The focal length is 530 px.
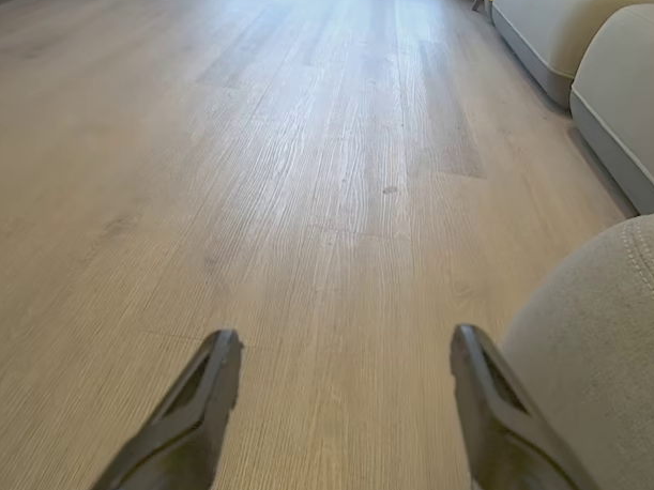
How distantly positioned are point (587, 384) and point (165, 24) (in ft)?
6.28

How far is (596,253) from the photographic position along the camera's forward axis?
1.073ft

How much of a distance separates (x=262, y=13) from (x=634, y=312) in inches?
84.14

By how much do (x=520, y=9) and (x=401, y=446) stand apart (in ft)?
6.15

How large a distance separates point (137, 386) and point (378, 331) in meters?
0.31

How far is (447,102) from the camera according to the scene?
1.52 meters

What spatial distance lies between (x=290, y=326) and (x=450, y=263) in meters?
0.30

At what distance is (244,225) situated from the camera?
0.89 meters

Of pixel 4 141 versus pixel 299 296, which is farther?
pixel 4 141

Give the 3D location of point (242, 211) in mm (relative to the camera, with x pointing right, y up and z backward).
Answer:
(-145, 57, -922)

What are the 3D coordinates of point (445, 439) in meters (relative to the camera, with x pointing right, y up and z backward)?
(0.131, -0.214, -0.575)

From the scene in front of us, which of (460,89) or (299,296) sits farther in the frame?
(460,89)

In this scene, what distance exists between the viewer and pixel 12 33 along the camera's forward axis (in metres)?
1.56

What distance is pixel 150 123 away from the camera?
3.842ft

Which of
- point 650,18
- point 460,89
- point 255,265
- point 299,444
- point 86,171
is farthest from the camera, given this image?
point 460,89

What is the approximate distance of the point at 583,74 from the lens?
1.35m

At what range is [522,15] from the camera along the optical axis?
1902 millimetres

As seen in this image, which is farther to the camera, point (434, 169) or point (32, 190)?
point (434, 169)

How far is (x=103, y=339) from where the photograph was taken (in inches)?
25.43

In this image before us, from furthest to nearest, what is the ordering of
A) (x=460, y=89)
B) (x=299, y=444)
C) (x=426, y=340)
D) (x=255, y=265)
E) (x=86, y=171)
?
1. (x=460, y=89)
2. (x=86, y=171)
3. (x=255, y=265)
4. (x=426, y=340)
5. (x=299, y=444)

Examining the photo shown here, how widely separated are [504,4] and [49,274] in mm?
2110

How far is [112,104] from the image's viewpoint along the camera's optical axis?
1236 mm

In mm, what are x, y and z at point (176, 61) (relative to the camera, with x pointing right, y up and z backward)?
(-431, 525, -1536)
